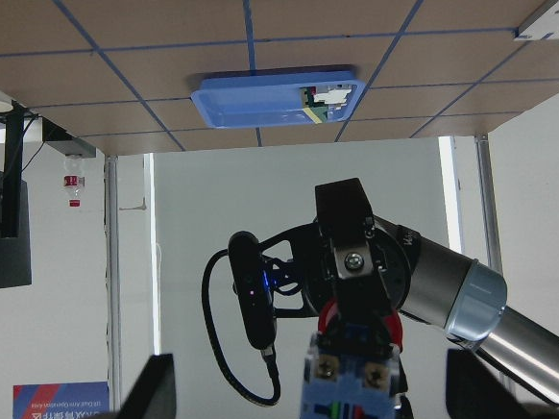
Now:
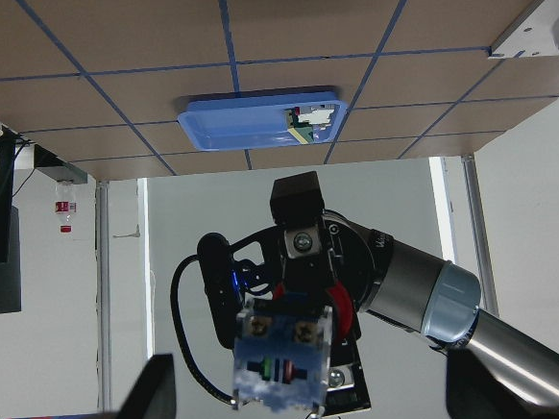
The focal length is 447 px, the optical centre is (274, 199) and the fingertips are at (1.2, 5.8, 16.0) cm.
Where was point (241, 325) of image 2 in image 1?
[309, 367]
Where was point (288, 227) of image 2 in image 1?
[336, 244]
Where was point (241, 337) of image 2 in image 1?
[309, 380]
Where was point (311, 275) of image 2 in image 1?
[362, 296]
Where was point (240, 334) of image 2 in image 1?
[308, 376]
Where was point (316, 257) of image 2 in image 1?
[368, 277]
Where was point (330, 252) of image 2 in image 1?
[381, 271]
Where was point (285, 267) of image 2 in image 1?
[335, 288]
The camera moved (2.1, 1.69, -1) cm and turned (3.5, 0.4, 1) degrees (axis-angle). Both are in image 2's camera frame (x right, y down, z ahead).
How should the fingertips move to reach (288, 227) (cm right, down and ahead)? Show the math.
Same point in image 1: (336, 244)
Lens distortion: small
With the camera's turn undone = (336, 244) rotated by (-3.5, -0.4, -1) degrees = (334, 271)
Parallax in x = 334 - 288 = 46 px
Pixels from centre = 334 - 274 = 60 px
Depth = (focal length · move right - pixels from centre · move ahead) / parallax = (447 · 2.1 - 60 · (-1)) / 46 = (938.7 - (-60)) / 46 = 998.7 / 46 = 21.7 cm
Right of the camera = (x - centre x) · depth / focal length = (288 - 274) · 21.7 / 447 = 0.7 cm
Down from the camera = (y - centre y) · depth / focal length = (227 - 199) · 21.7 / 447 = 1.4 cm
From the fingertips = (right, down, depth) - fingertips = (0.7, 1.4, 21.7) - (1.2, 5.8, 16.0) = (-0.5, -4.4, 5.7) cm
Between the fingers? no
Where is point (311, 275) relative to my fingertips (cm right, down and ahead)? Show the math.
Same point in image 1: (362, 296)
Lens distortion: small
With the camera's turn undone = (362, 296) rotated by (-3.5, -0.4, -1) degrees = (362, 323)
Parallax in x = 362 - 311 = 51 px
Pixels from centre = 362 - 274 = 88 px
Depth = (focal length · move right - pixels from centre · move ahead) / parallax = (447 · 2.1 - 88 · (-1)) / 51 = (938.7 - (-88)) / 51 = 1026.7 / 51 = 20.1 cm
Right of the camera = (x - centre x) · depth / focal length = (311 - 274) · 20.1 / 447 = 1.7 cm
Down from the camera = (y - centre y) · depth / focal length = (275 - 199) · 20.1 / 447 = 3.4 cm
From the fingertips = (right, down, depth) - fingertips = (1.7, 3.4, 20.1) - (1.2, 5.8, 16.0) = (0.5, -2.4, 4.1) cm
Between the fingers? no
